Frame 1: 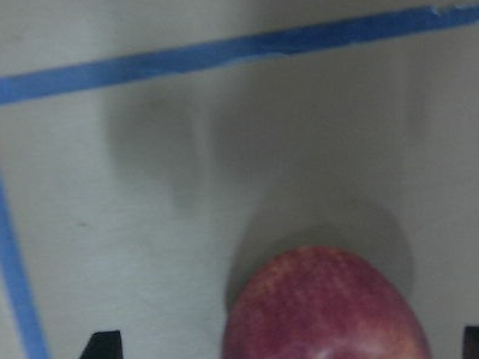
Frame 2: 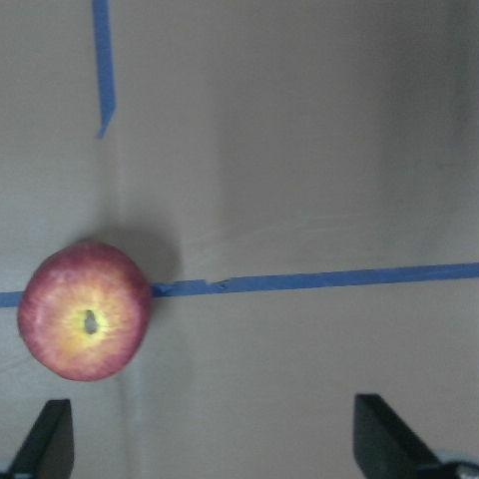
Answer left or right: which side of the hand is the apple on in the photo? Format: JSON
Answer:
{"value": "left"}
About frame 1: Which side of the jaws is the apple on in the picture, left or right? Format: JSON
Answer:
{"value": "right"}
